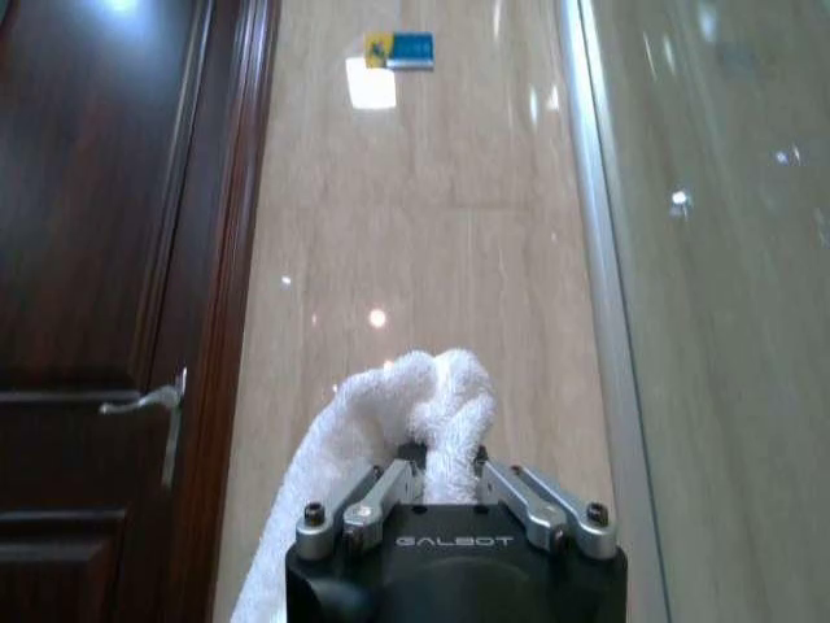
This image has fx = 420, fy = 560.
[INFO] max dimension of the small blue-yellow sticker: 0.118 m
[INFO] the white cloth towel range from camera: 0.196 m
